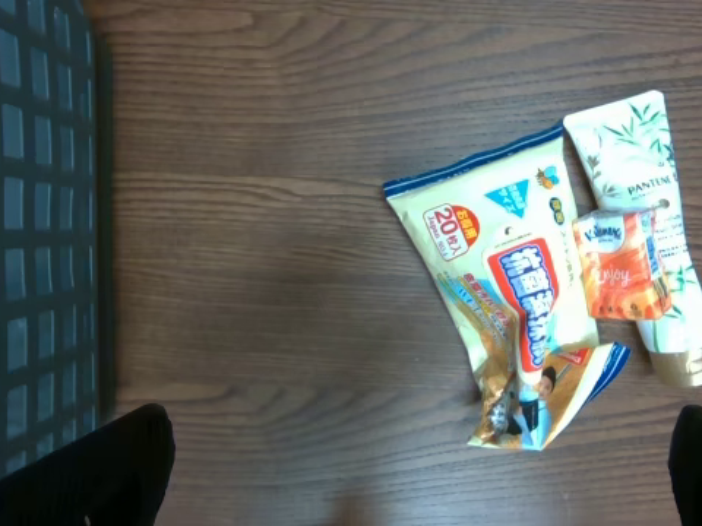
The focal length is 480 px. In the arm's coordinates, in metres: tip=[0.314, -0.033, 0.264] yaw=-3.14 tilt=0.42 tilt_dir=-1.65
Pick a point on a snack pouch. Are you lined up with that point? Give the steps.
Snack pouch: at (487, 209)
Spot straight below the gripper: (397, 295)
Gap right in the image ≈ 0.060 m
Gap up in the image ≈ 0.064 m
Image right, in the arm's axes = (cos(yaw), sin(yaw)) = (cos(-3.14), sin(-3.14)) = (-1.000, -0.002)
Image up, in the arm's axes = (-sin(yaw), cos(yaw)) = (0.002, -1.000)
Move = gap right × image right + gap up × image up = 0.060 × (-1.000, -0.002) + 0.064 × (0.002, -1.000) = (-0.060, -0.064) m
New position = tip + move = (0.314, -0.033) + (-0.060, -0.064) = (0.254, -0.097) m
Distance to move = √((-0.060)² + (-0.064)²) = 0.088 m
Lined up (within 0.02 m)? 0.088 ≥ 0.02, so no
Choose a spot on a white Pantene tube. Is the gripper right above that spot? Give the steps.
White Pantene tube: at (620, 132)
Spot straight below the gripper: (397, 295)
Gap right in the image ≈ 0.160 m
Gap up in the image ≈ 0.124 m
Image right, in the arm's axes = (cos(yaw), sin(yaw)) = (cos(-3.14), sin(-3.14)) = (-1.000, -0.002)
Image up, in the arm's axes = (-sin(yaw), cos(yaw)) = (0.002, -1.000)
Move = gap right × image right + gap up × image up = 0.160 × (-1.000, -0.002) + 0.124 × (0.002, -1.000) = (-0.160, -0.124) m
New position = tip + move = (0.314, -0.033) + (-0.160, -0.124) = (0.154, -0.157) m
Distance to move = √((-0.160)² + (-0.124)²) = 0.202 m
Lined up (within 0.02 m)? 0.202 ≥ 0.02, so no
